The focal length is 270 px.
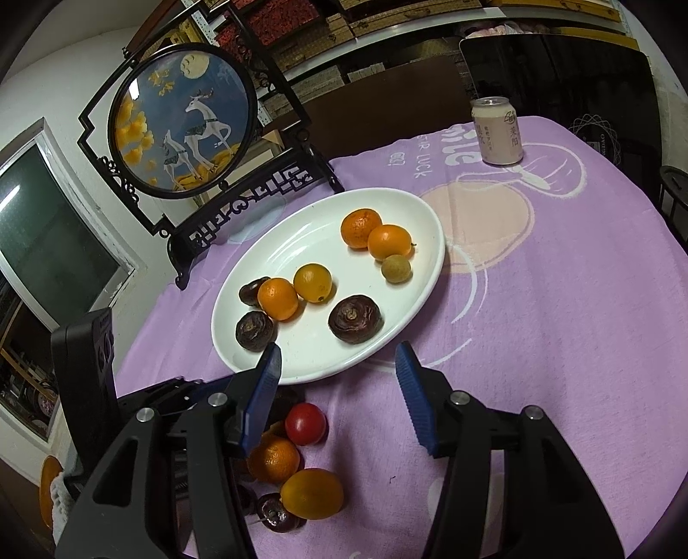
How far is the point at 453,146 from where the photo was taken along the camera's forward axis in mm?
382

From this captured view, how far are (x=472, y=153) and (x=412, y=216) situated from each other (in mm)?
205

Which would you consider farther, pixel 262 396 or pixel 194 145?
pixel 194 145

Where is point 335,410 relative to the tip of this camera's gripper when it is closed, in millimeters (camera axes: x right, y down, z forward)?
(-5, 58, 48)

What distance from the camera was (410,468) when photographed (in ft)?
0.42

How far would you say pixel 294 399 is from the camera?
18.0 cm

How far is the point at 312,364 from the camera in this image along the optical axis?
0.20 meters

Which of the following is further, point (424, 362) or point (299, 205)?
point (299, 205)

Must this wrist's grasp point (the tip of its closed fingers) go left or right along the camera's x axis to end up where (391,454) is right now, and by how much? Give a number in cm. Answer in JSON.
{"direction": "right", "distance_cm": 3.1}

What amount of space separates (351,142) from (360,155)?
60.9cm

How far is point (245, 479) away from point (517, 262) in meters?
0.28

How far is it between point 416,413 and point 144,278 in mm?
1464

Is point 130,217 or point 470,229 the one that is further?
point 130,217

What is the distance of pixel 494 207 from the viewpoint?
0.783ft

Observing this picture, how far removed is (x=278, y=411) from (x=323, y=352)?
2.40 inches

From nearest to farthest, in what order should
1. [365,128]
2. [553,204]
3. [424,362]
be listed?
[424,362] → [553,204] → [365,128]

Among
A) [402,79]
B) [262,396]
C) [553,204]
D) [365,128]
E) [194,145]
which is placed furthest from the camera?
[365,128]

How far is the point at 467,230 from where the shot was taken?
0.24 metres

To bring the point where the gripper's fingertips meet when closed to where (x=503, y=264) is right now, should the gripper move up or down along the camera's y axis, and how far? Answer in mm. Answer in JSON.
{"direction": "up", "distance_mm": 50}

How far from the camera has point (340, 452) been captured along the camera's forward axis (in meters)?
0.15

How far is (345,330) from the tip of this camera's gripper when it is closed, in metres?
0.07

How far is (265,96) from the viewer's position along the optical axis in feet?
3.20

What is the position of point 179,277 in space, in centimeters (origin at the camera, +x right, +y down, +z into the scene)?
(-33.7, -0.6, 47.9)

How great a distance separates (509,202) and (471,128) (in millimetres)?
272

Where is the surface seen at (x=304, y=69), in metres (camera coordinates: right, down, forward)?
(-0.151, -0.879, 0.834)

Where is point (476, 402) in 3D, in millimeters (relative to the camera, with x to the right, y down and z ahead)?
(45, 40, 73)

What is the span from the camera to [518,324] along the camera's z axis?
0.15 meters
